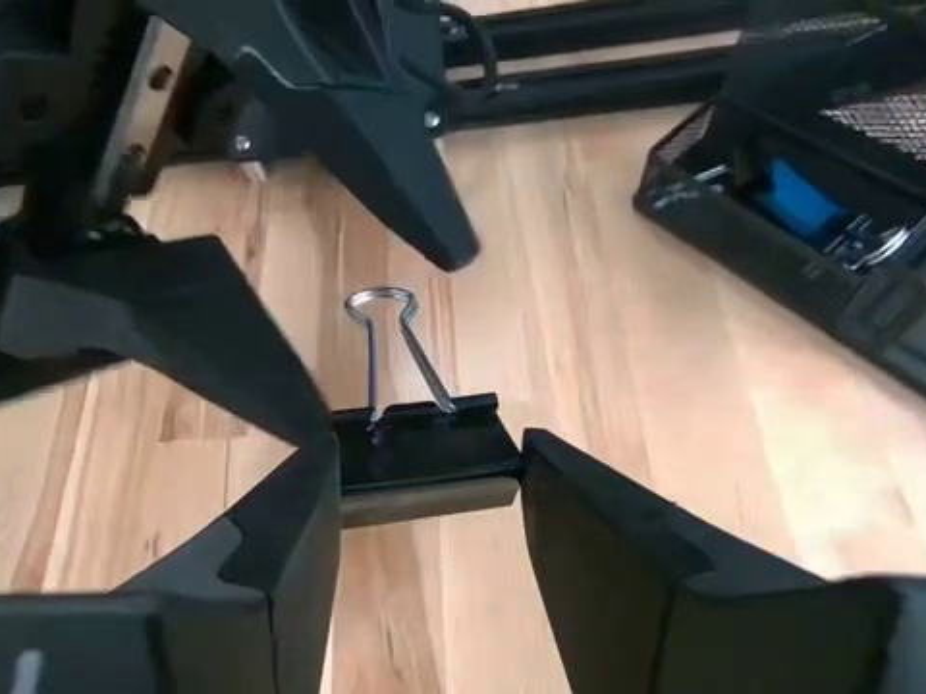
<question>A tool is carried from the blue eraser at [805, 195] straight over to the black binder clip at [417, 455]. Does it head left or right in the picture?</question>
<answer>Left</answer>
<question>If both were the same real size, which would look bigger in the photo: the blue eraser at [805, 195] or the black binder clip at [417, 455]?</question>
<answer>The black binder clip</answer>
<question>Put a dot at the midpoint of the blue eraser at [805, 195] and the black binder clip at [417, 455]: is the black binder clip at [417, 455] to the dot's right or left?</question>
<answer>Left</answer>
<question>Comparing closeness to the camera, which of these claims is accurate: the blue eraser at [805, 195] is nearer or the black binder clip at [417, 455] is nearer?</question>
<answer>The black binder clip is nearer</answer>
